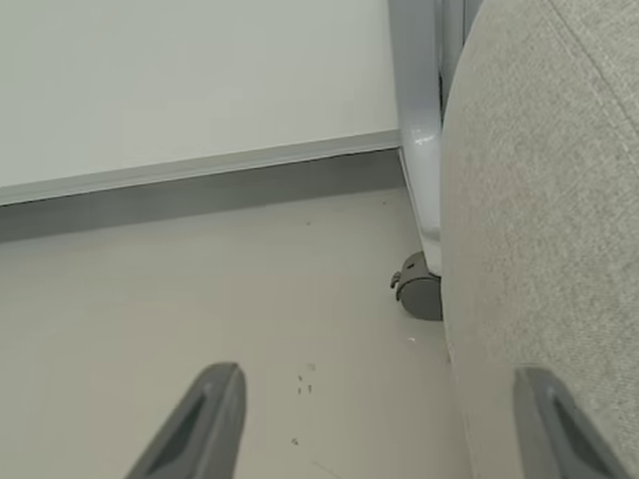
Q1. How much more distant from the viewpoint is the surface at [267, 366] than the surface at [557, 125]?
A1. 13.7 inches

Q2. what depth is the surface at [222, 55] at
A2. 25.3 inches

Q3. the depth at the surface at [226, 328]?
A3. 24.5 inches

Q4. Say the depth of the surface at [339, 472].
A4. 19.1 inches

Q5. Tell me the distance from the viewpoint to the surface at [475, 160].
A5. 11.4 inches

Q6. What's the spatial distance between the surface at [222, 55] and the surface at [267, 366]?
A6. 11.2 inches

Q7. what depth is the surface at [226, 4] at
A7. 24.3 inches

